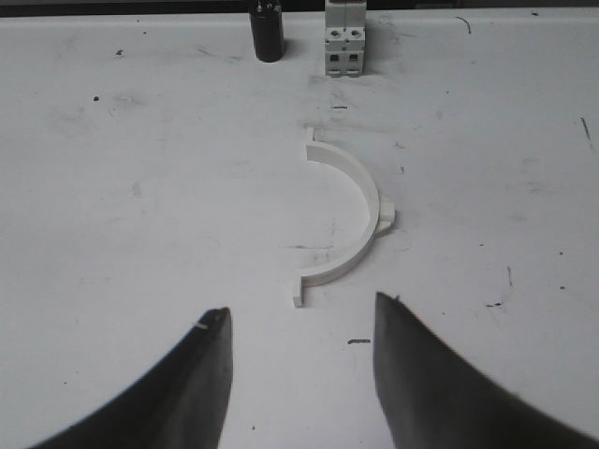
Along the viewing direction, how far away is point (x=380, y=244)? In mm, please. 354 millimetres
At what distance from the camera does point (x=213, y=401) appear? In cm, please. 9.4 centimetres
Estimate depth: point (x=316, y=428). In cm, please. 29.0 centimetres
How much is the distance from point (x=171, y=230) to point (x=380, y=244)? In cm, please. 16.6 centimetres
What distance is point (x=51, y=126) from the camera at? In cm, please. 43.5 centimetres
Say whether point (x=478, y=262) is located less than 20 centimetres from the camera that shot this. no
